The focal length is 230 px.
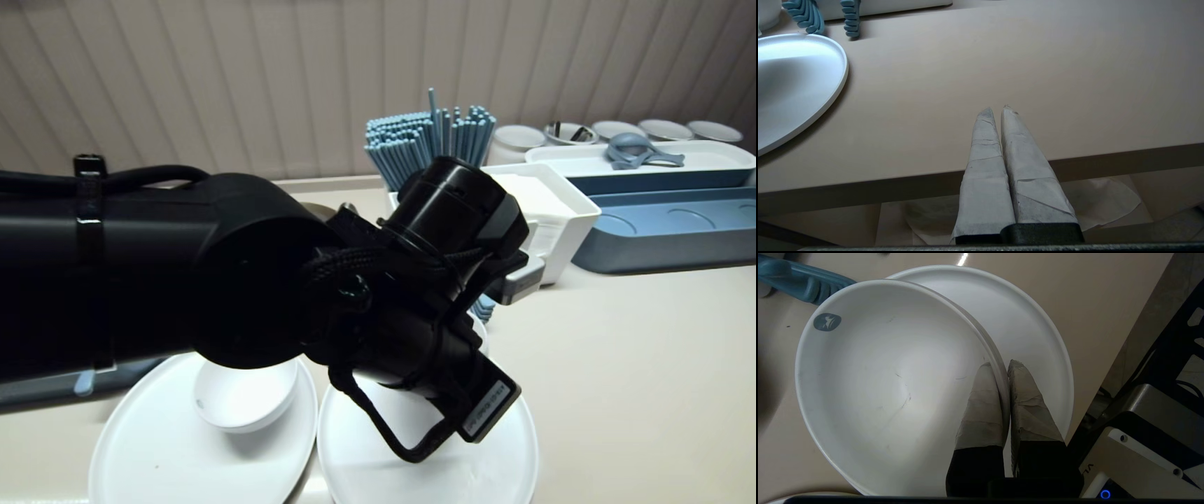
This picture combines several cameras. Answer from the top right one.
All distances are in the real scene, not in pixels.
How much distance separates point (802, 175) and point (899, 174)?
0.317 ft

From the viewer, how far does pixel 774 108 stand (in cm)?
26.6

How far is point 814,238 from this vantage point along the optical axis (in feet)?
1.345

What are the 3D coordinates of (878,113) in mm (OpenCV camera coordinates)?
(-121, -15, 261)

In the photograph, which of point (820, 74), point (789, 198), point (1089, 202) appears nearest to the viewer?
point (789, 198)

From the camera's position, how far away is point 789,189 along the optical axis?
0.686ft

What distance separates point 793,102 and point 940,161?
21.0 centimetres

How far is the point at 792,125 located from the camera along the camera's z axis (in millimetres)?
251

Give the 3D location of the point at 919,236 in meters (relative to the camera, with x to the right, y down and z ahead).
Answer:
(-0.169, 0.298, 0.605)

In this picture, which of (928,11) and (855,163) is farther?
(928,11)

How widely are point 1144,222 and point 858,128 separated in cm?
70.9

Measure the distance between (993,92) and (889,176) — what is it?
0.486ft

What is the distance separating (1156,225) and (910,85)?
70.8 cm

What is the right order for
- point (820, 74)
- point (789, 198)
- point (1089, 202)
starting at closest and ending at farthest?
point (789, 198) < point (820, 74) < point (1089, 202)

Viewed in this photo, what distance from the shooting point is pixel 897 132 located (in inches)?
9.53

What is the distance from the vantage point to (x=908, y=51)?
1.098 feet

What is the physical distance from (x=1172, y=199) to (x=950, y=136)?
0.587 m

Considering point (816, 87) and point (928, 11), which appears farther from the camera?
point (928, 11)

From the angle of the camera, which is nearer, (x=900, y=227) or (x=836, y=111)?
(x=836, y=111)

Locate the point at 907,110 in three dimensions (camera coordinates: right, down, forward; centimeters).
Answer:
(-8.7, -1.9, 26.1)

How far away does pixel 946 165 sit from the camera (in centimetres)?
21.5

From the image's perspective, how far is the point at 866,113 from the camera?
10.24 inches

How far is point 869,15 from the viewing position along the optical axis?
409 millimetres
